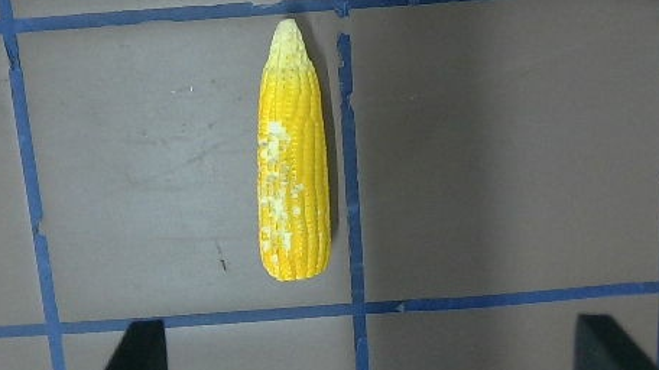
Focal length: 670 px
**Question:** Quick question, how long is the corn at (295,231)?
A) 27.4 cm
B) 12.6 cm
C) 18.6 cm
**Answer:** C

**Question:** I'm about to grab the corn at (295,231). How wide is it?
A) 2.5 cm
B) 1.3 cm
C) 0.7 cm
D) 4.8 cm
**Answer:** D

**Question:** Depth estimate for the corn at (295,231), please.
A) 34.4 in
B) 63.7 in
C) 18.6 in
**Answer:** C

